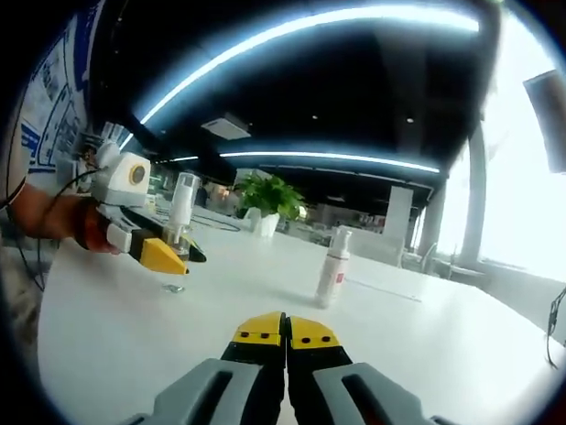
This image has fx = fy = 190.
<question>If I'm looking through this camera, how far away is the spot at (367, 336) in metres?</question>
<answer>0.18 m</answer>
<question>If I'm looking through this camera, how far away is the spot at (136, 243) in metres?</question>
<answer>0.15 m</answer>
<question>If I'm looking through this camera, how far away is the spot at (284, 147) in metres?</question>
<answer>4.29 m</answer>
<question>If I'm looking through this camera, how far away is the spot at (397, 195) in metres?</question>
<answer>4.69 m</answer>
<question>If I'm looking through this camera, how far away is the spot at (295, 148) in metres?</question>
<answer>4.21 m</answer>
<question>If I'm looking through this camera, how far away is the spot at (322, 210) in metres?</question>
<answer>5.22 m</answer>
